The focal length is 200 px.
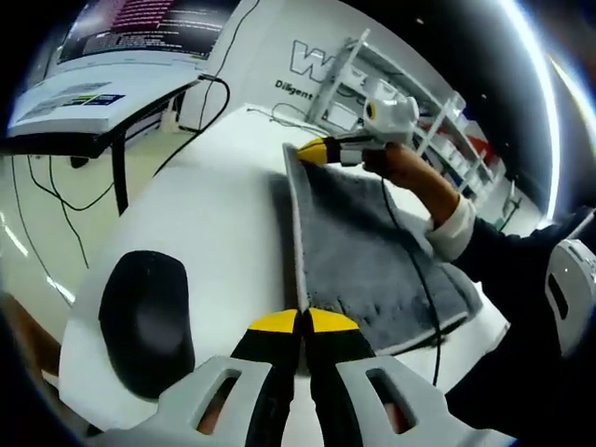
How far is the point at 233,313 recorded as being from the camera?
12.9 centimetres

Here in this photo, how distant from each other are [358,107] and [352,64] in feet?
2.224

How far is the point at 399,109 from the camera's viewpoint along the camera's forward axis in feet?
0.721

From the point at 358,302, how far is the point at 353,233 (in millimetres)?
110

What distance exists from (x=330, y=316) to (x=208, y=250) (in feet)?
0.389

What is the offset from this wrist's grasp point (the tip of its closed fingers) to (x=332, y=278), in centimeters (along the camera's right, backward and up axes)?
(3.5, -7.1, -0.5)

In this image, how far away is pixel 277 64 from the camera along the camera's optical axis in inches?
76.55

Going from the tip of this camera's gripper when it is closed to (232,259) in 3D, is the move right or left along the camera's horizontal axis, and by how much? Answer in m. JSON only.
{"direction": "left", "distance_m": 0.058}

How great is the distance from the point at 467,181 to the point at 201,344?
4243 mm

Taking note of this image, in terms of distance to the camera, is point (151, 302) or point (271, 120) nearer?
point (151, 302)

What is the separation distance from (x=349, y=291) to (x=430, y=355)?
0.462ft

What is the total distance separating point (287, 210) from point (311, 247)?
0.068 meters

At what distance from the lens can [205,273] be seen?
0.467ft

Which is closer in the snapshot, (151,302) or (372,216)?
(151,302)

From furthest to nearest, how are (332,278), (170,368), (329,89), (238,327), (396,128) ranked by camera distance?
(329,89) → (396,128) → (332,278) → (238,327) → (170,368)

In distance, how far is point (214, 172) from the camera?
0.839 feet

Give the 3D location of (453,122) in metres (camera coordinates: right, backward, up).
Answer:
(2.288, -2.010, 1.522)

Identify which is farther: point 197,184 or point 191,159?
point 191,159

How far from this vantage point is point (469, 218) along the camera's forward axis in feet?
0.796

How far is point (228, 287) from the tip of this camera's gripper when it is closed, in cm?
5.8

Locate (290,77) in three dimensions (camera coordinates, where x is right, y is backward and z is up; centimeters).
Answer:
(-14.8, -210.2, 193.4)

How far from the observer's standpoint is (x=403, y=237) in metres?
0.317

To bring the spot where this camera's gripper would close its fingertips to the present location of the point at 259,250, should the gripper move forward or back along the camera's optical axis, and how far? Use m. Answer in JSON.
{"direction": "forward", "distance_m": 0.063}

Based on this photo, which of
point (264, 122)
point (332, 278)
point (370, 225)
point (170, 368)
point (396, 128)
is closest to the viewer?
point (170, 368)

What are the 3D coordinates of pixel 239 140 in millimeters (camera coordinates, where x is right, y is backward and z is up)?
(-134, -392, 183)

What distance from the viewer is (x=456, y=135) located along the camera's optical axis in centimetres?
235.1

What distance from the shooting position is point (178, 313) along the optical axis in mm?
93
